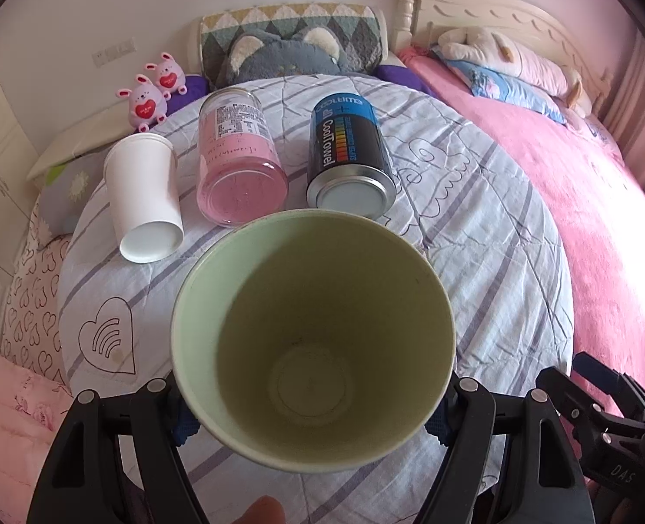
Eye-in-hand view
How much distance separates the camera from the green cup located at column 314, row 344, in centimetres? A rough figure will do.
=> The depth is 14 cm.
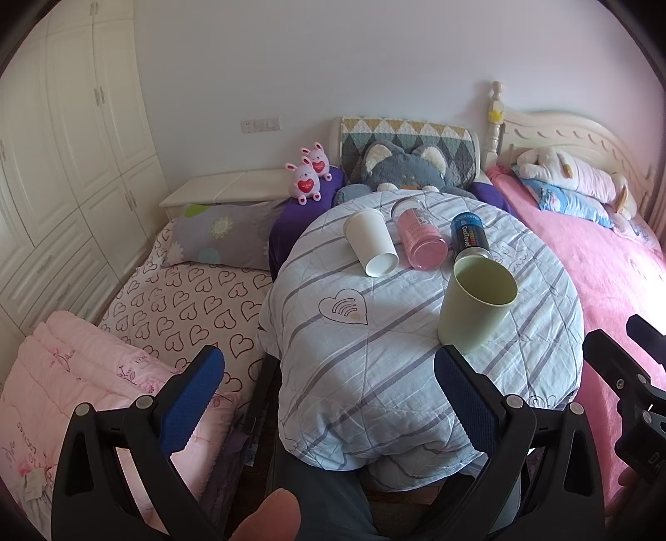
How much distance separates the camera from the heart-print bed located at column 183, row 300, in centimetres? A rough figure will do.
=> The depth is 96 cm.
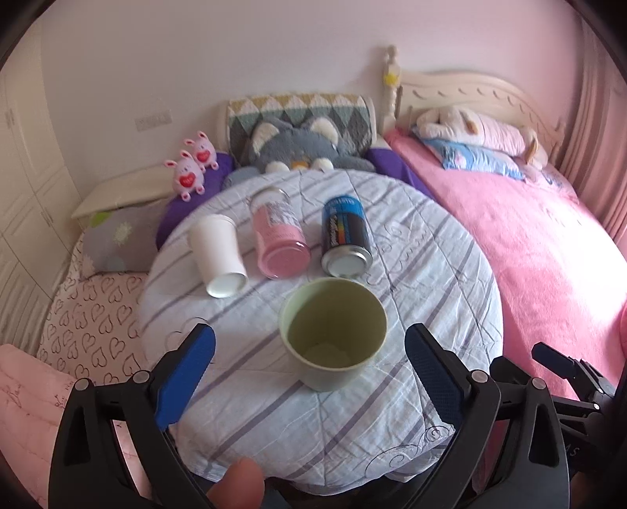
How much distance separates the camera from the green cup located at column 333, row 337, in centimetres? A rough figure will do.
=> The depth is 24 cm.
